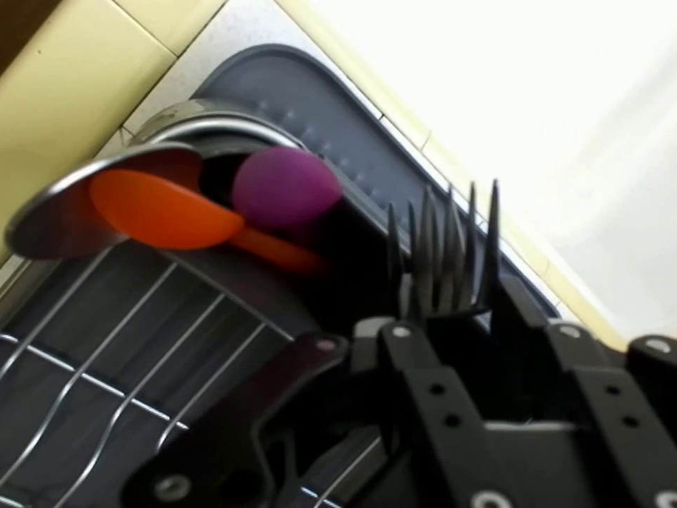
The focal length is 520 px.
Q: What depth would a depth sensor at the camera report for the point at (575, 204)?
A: 23.1 inches.
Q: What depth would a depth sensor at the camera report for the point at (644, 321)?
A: 18.9 inches.
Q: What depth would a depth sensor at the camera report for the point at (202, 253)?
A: 7.1 inches.
